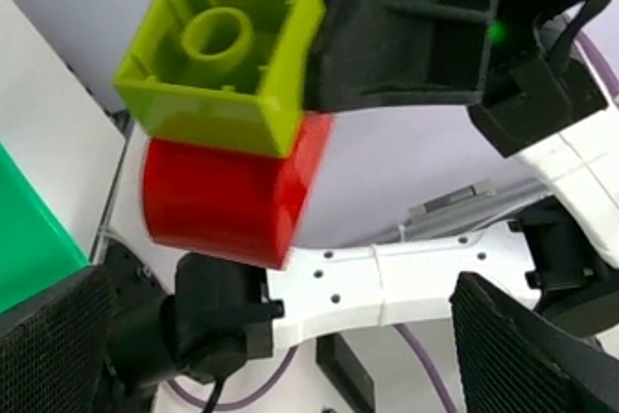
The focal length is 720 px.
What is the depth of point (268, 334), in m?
0.51
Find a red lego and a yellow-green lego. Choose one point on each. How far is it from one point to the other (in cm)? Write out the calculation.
Red lego: at (229, 205), depth ≈ 14.3 cm
Yellow-green lego: at (212, 67), depth ≈ 13.4 cm
Difference in the image plane ≈ 2.6 cm
Depth difference = 14.3 − 13.4 = 0.9 cm
Distance = √(difference in the image plane² + depth difference²) = √(2.6² + 0.9²) = 2.8 cm
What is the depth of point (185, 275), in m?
0.52
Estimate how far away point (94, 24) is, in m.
0.69
